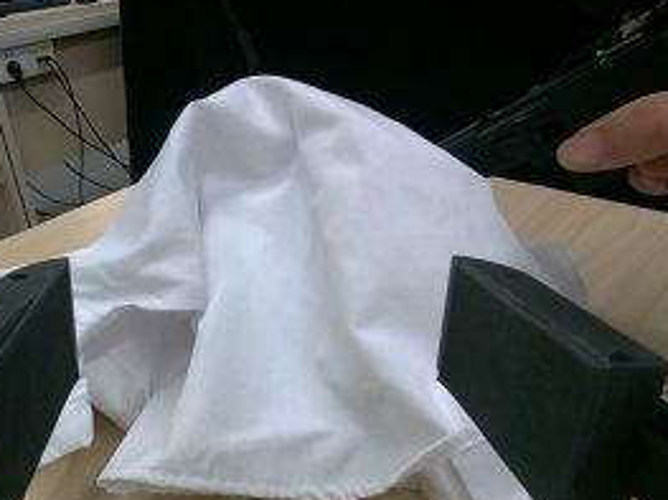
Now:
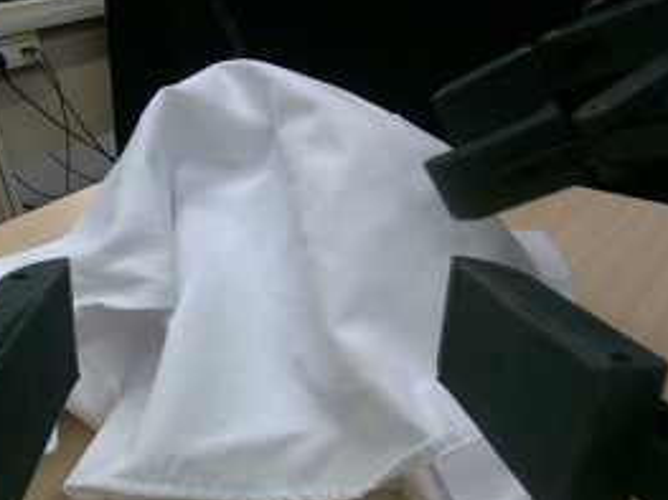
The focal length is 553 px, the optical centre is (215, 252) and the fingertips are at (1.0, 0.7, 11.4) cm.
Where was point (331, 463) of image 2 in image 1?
[353, 460]
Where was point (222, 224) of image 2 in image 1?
[247, 231]
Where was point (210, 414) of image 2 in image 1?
[238, 412]
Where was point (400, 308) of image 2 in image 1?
[418, 311]
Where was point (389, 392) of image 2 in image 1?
[409, 391]
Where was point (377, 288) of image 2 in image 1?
[396, 292]
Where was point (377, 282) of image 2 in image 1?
[396, 287]
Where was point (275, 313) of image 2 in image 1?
[299, 316]
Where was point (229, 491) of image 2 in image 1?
[258, 485]
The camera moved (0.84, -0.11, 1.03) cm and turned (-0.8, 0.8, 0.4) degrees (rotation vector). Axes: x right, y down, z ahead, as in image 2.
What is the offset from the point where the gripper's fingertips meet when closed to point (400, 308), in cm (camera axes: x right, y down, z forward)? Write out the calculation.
Same point in image 1: (418, 311)
Lens distortion: small, but the shift is too small to rely on once the turn is undone
Depth ≈ 20.1 cm
Right of the camera = (x - centre x) * depth / focal length = (400 - 215) * 20.1 / 553 = 6.7 cm
Down from the camera = (y - centre y) * depth / focal length = (308 - 252) * 20.1 / 553 = 2.0 cm
From the fingertips = (right, down, depth) - fingertips = (6.7, 2.0, 20.1) - (1.0, 0.7, 11.4) = (5.7, 1.3, 8.7) cm
Between the fingers? no
